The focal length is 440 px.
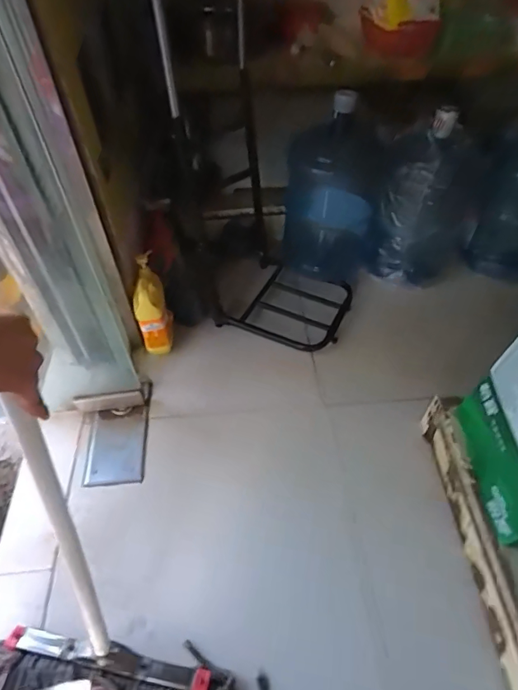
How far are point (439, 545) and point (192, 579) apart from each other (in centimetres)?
53.5

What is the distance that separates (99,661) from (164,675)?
4.48 inches

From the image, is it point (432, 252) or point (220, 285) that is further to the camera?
point (220, 285)

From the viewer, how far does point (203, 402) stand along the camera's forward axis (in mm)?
1162

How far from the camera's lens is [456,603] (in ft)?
2.801

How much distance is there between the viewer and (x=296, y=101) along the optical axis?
47.07 inches

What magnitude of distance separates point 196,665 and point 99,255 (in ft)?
2.795

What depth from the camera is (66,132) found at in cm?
80.0

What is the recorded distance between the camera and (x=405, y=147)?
45.70 inches

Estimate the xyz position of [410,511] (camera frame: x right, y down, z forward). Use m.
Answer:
(0.337, 0.373, 0.977)

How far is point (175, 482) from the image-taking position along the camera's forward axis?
3.496 ft

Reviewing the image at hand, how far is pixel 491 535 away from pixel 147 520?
2.354ft

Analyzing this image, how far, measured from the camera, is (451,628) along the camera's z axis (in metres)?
0.831

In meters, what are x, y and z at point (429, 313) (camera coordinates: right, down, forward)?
(0.526, -0.096, 1.357)

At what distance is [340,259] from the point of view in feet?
4.690

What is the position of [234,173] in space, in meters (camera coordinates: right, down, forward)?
(-0.072, -0.493, 1.260)

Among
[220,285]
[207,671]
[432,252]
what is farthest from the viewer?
[220,285]

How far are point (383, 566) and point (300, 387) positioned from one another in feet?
1.489

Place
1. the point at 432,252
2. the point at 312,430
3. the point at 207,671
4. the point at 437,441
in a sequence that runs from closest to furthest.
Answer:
the point at 207,671 < the point at 437,441 < the point at 312,430 < the point at 432,252

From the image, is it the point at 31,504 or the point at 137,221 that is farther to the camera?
the point at 137,221

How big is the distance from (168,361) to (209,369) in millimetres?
120

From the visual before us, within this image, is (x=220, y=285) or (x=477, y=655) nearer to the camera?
(x=477, y=655)

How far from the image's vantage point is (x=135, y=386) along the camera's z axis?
3.557 ft
